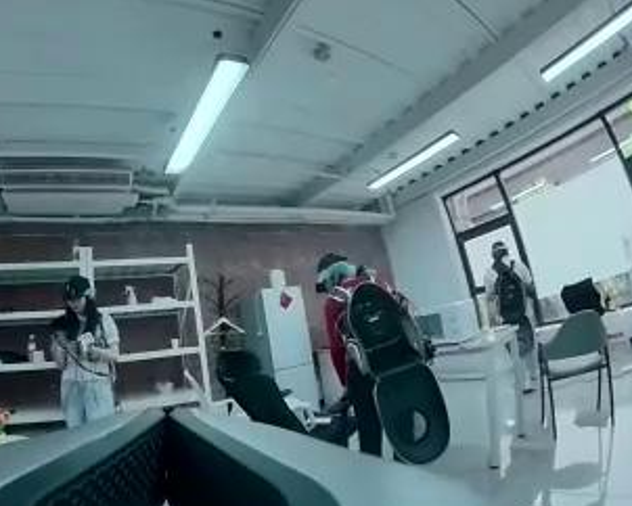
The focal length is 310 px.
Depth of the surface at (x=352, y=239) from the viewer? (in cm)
544.1 centimeters from the camera.

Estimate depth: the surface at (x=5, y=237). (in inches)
Around 84.5 inches.

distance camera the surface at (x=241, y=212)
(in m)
3.780 meters.

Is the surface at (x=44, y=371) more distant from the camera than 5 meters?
no

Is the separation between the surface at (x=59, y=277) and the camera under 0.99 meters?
no

